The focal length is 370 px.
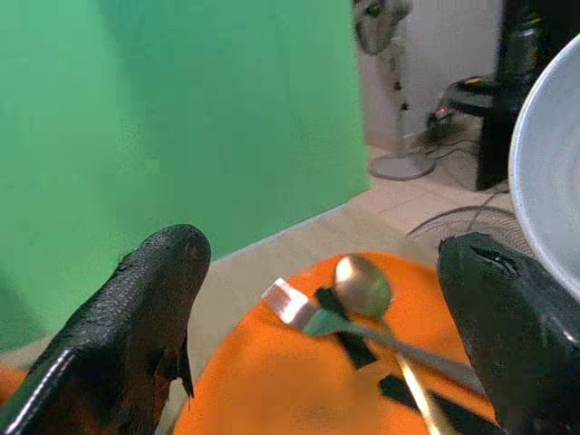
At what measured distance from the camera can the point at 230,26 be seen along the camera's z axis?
1.033 ft

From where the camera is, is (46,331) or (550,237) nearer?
(550,237)

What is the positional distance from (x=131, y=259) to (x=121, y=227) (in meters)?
0.291

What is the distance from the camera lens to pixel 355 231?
42.5cm

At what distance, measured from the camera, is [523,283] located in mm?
70

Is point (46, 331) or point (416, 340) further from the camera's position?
point (46, 331)

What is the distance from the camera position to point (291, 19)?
13.20 inches

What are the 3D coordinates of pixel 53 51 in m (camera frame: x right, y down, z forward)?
(-0.175, -0.122, 0.269)

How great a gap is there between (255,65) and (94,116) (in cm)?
14.3

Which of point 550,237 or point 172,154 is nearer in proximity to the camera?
point 550,237

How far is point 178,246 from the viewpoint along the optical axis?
0.082 m

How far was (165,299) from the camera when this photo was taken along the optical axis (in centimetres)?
7.4

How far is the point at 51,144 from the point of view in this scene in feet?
0.952

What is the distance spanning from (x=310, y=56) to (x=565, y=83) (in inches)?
8.84

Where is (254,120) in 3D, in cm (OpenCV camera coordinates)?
(-3.8, -9.4, 35.8)

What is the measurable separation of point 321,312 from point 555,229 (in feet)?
0.534

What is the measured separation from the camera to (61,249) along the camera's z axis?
322 mm
